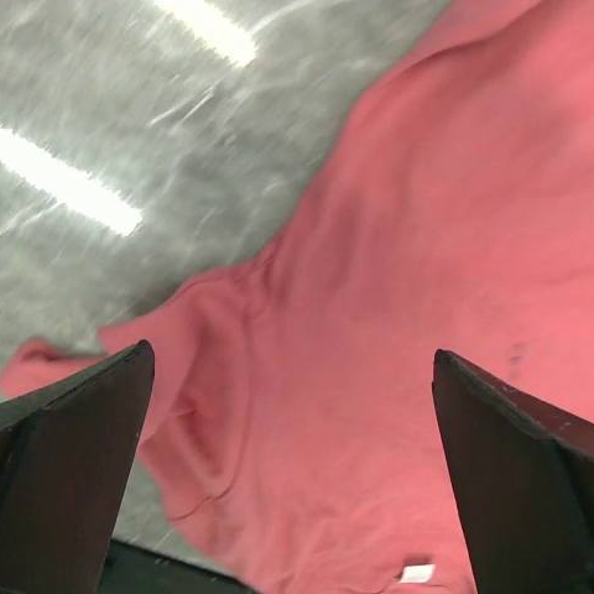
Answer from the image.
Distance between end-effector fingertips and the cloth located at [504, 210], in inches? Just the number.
8.0
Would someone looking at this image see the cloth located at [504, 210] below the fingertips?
no
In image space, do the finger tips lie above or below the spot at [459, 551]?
above
